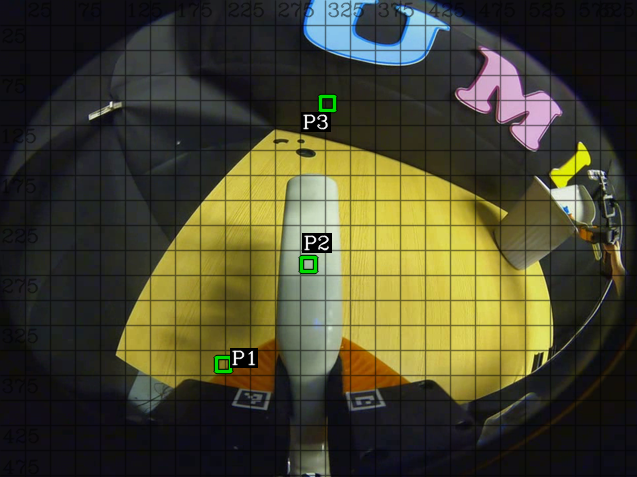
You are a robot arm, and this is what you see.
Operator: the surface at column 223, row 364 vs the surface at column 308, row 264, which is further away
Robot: surface at column 223, row 364
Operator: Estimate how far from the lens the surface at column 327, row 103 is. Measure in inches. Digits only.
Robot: 20.6
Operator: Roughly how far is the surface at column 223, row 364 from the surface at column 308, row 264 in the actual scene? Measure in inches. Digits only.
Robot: 8.4
